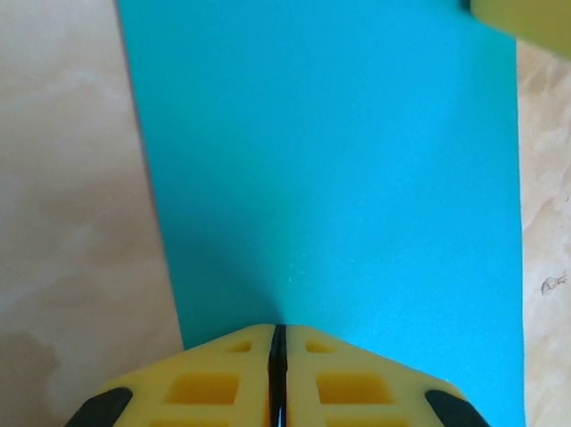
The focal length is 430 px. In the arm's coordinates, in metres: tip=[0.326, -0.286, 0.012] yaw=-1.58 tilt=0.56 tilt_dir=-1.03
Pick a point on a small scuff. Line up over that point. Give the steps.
Small scuff: at (551, 284)
Where the gripper would land: (275, 344)
Error right in the image: about 0.104 m
Error up in the image: about -0.004 m
Image right, in the arm's axes = (cos(yaw), sin(yaw)) = (cos(-1.58), sin(-1.58)) = (-0.009, -1.000)
Image up, in the arm's axes = (-sin(yaw), cos(yaw)) = (1.000, -0.009)
Move = error right * image right + error up * image up = 0.104 * (-0.009, -1.000) + (-0.004) * (1.000, -0.009) = (-0.005, -0.104) m
New position = tip + move = (0.326, -0.286) + (-0.005, -0.104) = (0.321, -0.390) m
Length of the move = sqrt((-0.005)^2 + (-0.104)^2) = 0.104 m
Lined up before the move (within 0.02 m)? 0.104 >= 0.02, so no
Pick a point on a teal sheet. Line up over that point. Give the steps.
Teal sheet: at (327, 98)
Where the gripper would land: (275, 344)
Error right in the image: about 0.012 m
Error up in the image: about 0.054 m
Image right, in the arm's axes = (cos(yaw), sin(yaw)) = (cos(-1.58), sin(-1.58)) = (-0.009, -1.000)
Image up, in the arm's axes = (-sin(yaw), cos(yaw)) = (1.000, -0.009)
Move = error right * image right + error up * image up = 0.012 * (-0.009, -1.000) + 0.054 * (1.000, -0.009) = (0.054, -0.012) m
New position = tip + move = (0.326, -0.286) + (0.054, -0.012) = (0.380, -0.298) m
Length of the move = sqrt(0.054^2 + (-0.012)^2) = 0.055 m
Lined up before the move (within 0.02 m)? 0.055 >= 0.02, so no
